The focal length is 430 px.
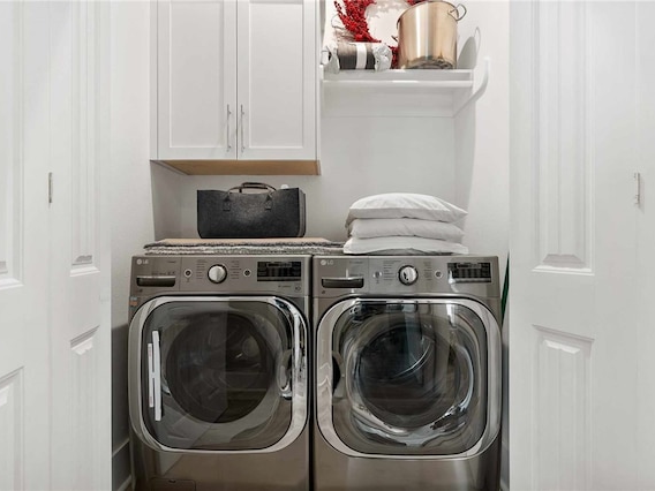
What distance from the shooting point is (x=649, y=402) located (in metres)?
0.75

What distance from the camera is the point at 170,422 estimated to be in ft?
4.81

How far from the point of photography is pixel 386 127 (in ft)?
7.23

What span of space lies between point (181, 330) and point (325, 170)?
43.9 inches

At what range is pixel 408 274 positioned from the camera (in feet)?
4.75

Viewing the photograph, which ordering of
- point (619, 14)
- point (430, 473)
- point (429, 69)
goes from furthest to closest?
point (429, 69) → point (430, 473) → point (619, 14)

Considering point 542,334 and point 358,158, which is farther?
point 358,158

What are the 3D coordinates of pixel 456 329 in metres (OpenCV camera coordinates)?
(0.44, 0.28, 1.44)

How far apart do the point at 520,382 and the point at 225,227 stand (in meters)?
1.17

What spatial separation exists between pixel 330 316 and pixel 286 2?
131 cm

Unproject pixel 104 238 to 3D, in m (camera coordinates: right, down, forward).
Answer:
(-0.55, -0.02, 1.08)

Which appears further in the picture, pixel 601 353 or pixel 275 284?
pixel 275 284

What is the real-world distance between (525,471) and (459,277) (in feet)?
1.97

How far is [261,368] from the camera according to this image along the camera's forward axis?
4.80 feet

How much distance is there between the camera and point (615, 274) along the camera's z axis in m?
0.82

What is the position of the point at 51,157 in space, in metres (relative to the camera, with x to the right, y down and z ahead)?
(-0.53, -0.17, 0.84)

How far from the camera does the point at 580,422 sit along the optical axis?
915 millimetres

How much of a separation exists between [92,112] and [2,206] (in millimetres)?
381

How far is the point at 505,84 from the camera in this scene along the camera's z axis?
1623 millimetres

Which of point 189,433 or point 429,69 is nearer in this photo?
point 189,433

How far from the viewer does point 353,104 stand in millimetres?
2190

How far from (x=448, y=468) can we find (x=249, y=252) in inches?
39.6

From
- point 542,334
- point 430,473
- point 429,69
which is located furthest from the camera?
point 429,69
